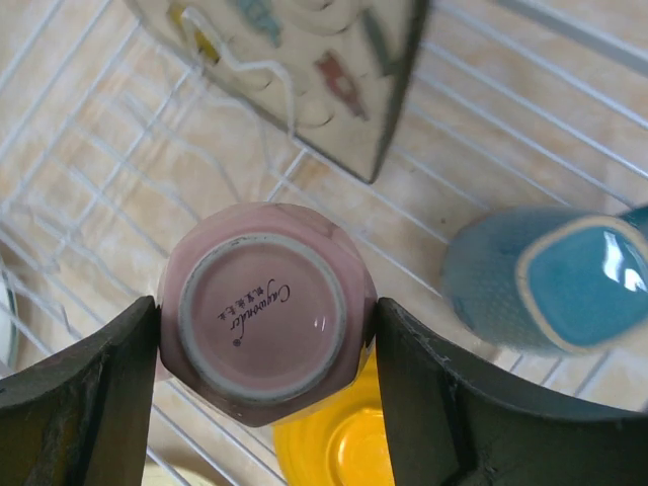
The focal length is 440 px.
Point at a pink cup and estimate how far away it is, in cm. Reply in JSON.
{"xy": [264, 305], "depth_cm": 12.4}
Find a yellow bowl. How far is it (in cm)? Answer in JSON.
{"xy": [330, 446], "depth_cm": 23.4}
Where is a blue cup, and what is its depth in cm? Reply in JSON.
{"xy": [563, 278], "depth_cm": 16.9}
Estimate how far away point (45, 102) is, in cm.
37.2
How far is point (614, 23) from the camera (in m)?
0.296
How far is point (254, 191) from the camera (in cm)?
33.0
